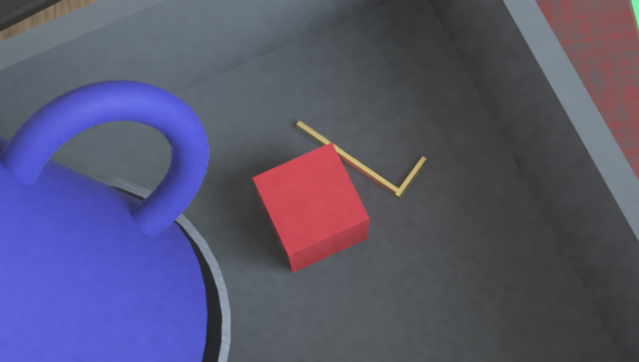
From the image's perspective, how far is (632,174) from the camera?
30.1 cm

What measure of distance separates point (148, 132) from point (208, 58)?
0.04 metres

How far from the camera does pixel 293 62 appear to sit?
391mm

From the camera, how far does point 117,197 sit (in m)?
0.28

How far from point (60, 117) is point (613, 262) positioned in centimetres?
18.3

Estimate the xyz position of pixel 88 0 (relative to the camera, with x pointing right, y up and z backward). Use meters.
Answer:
(-0.092, 0.072, -0.403)

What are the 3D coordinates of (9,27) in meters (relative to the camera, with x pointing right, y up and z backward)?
(-0.123, 0.061, -0.401)

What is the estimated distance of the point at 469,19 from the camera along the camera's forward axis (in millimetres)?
358

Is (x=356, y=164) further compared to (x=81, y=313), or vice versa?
(x=356, y=164)

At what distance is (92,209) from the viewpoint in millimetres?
261

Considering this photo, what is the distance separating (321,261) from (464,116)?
0.255ft

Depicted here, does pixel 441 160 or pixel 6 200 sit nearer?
pixel 6 200

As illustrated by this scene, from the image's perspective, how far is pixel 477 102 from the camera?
0.38 meters

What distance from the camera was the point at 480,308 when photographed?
362mm

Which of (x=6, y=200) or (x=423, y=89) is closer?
(x=6, y=200)

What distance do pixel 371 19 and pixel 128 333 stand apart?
18.5 centimetres

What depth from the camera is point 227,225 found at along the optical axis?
0.37 meters
